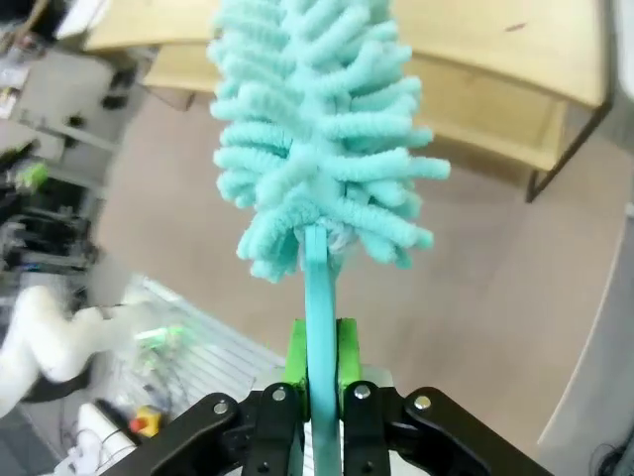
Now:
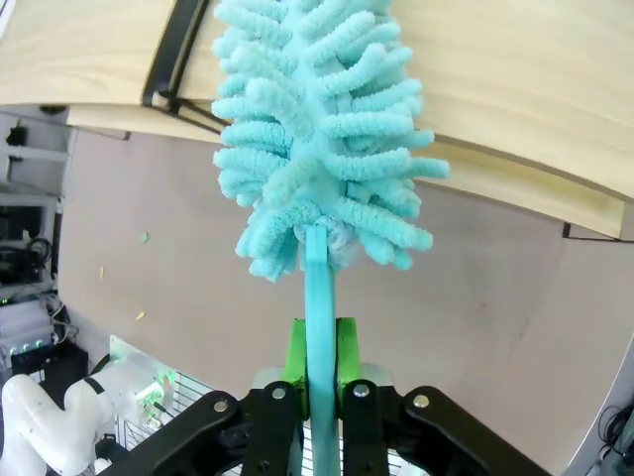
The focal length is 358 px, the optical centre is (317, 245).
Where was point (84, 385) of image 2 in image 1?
[94, 311]
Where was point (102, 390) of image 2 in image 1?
[109, 318]
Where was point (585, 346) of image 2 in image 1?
[550, 312]
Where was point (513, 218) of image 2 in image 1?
[480, 187]
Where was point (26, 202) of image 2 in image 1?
[73, 180]
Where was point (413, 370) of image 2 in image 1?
[384, 313]
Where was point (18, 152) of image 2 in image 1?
[75, 133]
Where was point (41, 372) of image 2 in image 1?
hidden
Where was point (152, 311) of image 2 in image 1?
[172, 249]
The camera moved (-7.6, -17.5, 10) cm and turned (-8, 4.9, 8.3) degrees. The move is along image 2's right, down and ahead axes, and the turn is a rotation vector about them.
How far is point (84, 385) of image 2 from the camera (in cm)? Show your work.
In image 1: (94, 311)
Lens distortion: too large to triangulate
Depth ≈ 65.0 cm
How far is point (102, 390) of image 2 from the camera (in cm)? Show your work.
In image 1: (109, 318)
Lens distortion: too large to triangulate
Depth ≈ 67.0 cm
